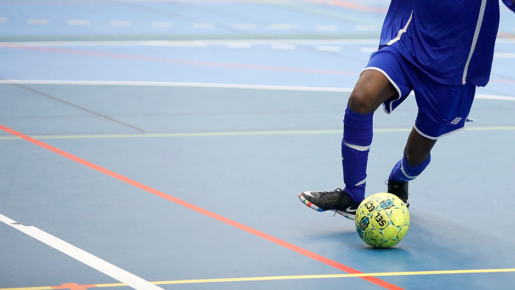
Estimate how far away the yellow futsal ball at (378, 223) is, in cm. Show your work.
Edge pixels: (382, 192), (382, 248)
Real size ~ 20.8 cm
Size in pixels = 248 - 192 = 56 px
Focal length ~ 2120 px
Distance = focal length * real size / size in pixels = 2120 * 20.8 / 56 = 787.4 cm
